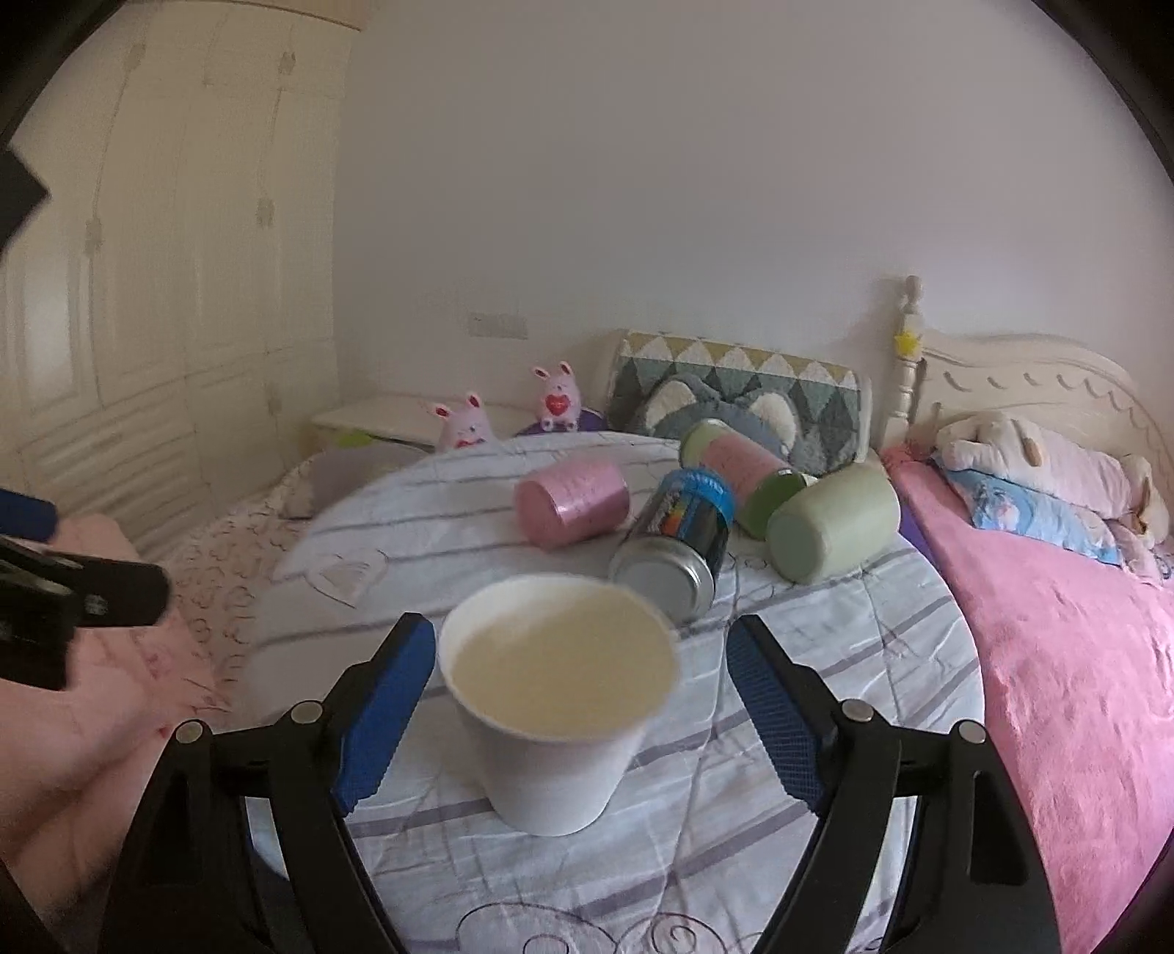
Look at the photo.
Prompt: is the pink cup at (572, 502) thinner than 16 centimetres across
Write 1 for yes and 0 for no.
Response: 1

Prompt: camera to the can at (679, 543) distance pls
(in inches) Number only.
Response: 9.5

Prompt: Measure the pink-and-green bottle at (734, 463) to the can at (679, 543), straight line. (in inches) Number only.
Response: 6.2

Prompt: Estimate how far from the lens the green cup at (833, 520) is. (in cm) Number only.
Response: 28.2

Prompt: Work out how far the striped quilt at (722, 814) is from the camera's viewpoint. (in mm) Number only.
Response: 148

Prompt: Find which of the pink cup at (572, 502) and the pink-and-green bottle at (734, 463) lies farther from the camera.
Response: pink-and-green bottle

